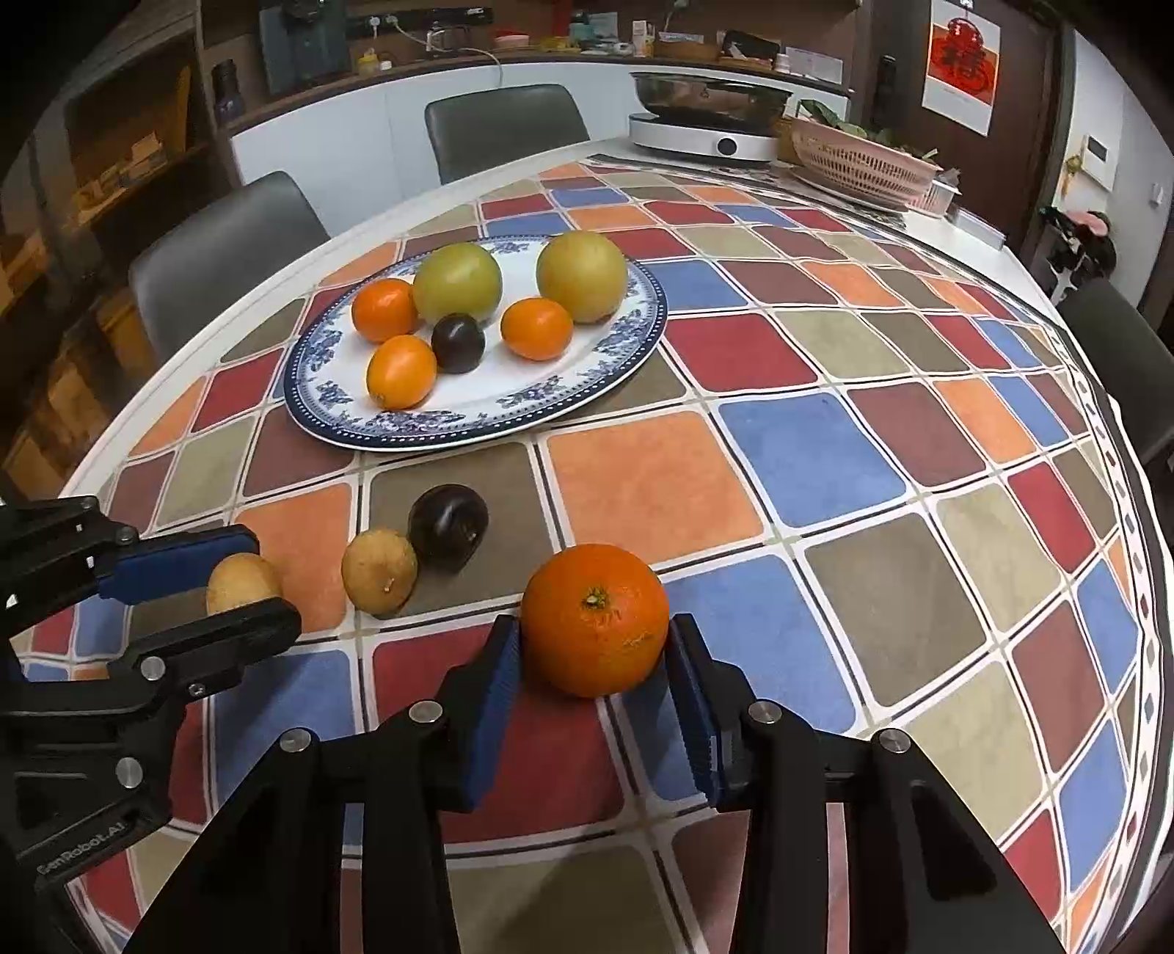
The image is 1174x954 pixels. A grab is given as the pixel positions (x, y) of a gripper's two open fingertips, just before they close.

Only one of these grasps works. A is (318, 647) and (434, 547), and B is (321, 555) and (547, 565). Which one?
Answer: B

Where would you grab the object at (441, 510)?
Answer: [[393, 519], [459, 608]]

